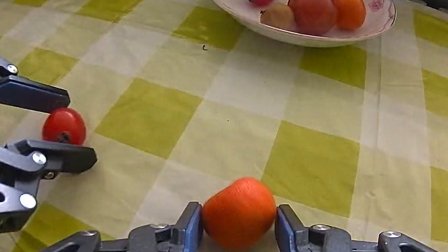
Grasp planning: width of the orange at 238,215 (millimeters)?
Probably around 32 millimeters.

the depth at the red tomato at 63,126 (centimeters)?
I'd estimate 16.9 centimeters.

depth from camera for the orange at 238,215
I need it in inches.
Looks like 5.0 inches.

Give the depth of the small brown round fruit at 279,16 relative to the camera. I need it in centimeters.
Depth: 24.1 centimeters.

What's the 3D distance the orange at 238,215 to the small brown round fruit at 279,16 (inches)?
approx 6.7 inches

